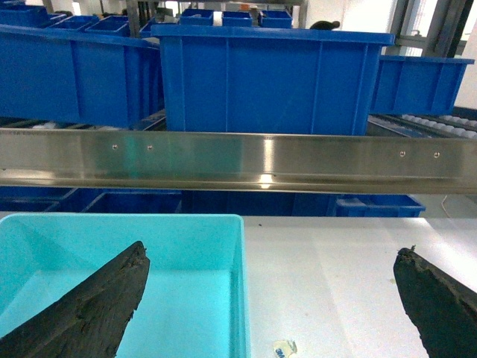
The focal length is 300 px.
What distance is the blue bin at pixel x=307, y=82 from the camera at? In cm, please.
45.5cm

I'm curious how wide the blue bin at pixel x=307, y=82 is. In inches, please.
5.8in

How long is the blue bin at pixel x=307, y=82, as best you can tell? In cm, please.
32.0cm

